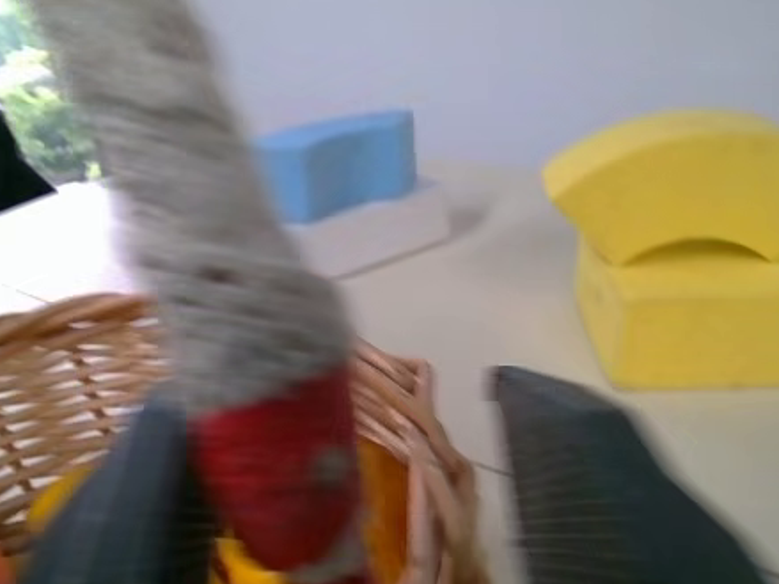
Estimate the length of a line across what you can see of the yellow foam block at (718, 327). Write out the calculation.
Physical span ~ 6.2 cm
Opposite edges: (718, 385), (720, 245)
Apparent span = sqrt((720 - 718)**2 + (385 - 245)**2) = 140 px
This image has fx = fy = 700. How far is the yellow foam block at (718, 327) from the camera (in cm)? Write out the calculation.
Distance = focal length * physical span / apparent span = 700 * 6.2 / 140 = 31.0 cm
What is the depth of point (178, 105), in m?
0.06
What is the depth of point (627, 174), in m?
0.29
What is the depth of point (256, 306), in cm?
6.1
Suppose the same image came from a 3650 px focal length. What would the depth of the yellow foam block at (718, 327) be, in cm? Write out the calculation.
Distance = focal length * physical span / apparent span = 3650 * 6.2 / 140 = 161.6 cm
